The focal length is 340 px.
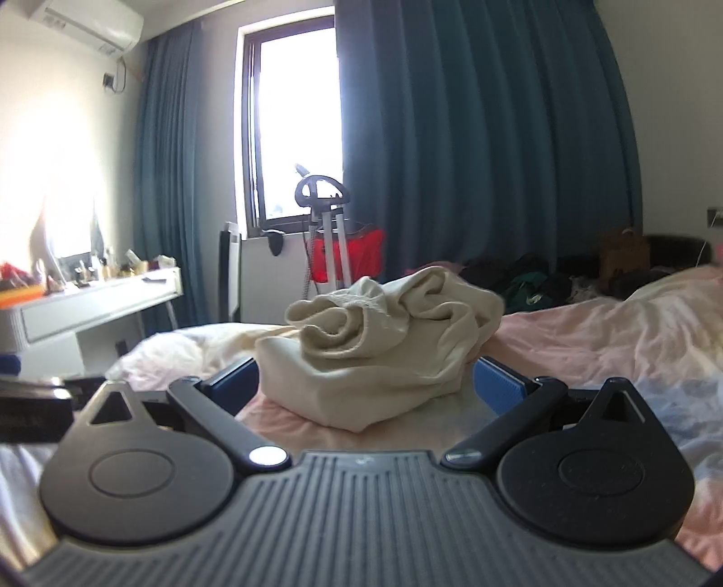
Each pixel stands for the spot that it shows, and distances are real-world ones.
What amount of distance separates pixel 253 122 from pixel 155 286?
1.02 metres

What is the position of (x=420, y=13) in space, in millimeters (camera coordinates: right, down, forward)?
(275, -1439, 1364)

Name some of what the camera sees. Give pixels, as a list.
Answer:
- air conditioner [86,22]
- brown paper bag [625,252]
- cream garment [379,347]
- window [294,126]
- metal stand [327,225]

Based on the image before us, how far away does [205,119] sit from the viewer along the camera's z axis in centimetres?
166.9

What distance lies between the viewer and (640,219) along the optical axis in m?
1.39

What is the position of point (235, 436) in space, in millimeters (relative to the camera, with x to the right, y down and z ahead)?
(-28, 32, 62)

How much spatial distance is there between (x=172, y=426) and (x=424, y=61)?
180.4cm

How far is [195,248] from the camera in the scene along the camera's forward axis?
5.761 ft

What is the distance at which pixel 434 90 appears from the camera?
1441 millimetres

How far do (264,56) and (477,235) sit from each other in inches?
62.83

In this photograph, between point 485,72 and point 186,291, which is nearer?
point 485,72

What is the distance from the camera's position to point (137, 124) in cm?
159.3

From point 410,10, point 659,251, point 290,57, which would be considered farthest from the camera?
point 290,57

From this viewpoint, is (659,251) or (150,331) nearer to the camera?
(659,251)

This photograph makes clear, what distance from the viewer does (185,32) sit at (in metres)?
1.52

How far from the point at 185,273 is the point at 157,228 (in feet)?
1.12

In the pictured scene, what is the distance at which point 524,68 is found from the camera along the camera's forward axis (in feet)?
4.47

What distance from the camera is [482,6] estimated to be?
1307mm
